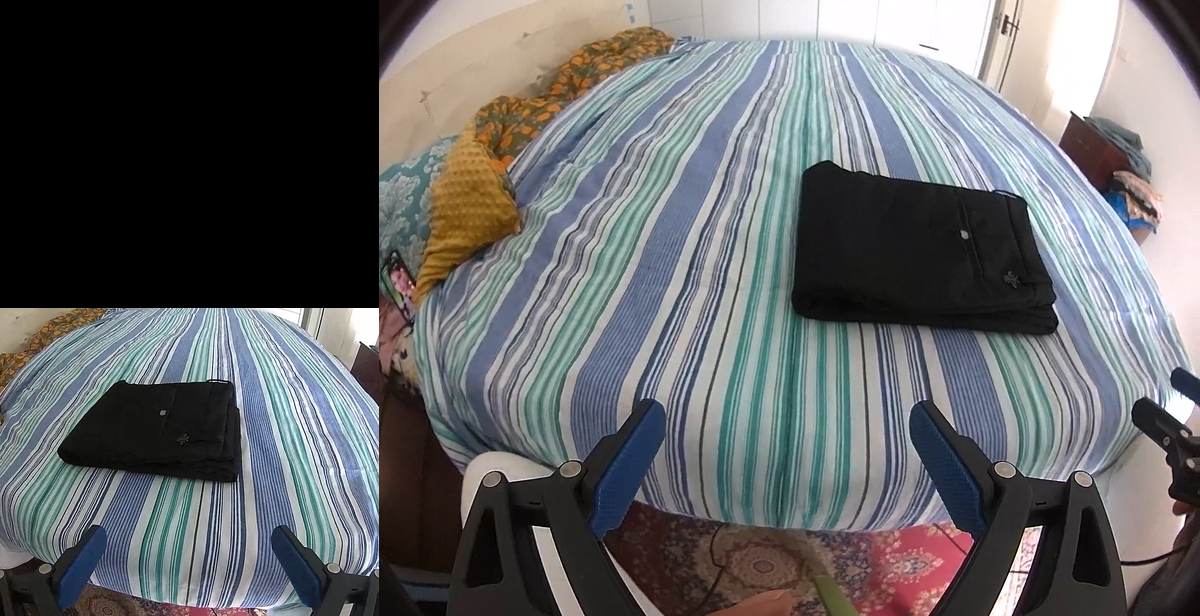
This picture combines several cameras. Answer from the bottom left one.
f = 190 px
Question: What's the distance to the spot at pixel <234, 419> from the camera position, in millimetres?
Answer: That's 325 millimetres.

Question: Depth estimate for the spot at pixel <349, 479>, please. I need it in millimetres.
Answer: Around 266 millimetres.

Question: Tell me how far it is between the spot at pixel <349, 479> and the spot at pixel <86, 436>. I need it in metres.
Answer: About 0.481 metres, straight-line.

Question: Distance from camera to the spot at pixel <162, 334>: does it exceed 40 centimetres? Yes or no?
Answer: yes

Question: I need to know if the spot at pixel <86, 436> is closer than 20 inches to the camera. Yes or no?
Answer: yes

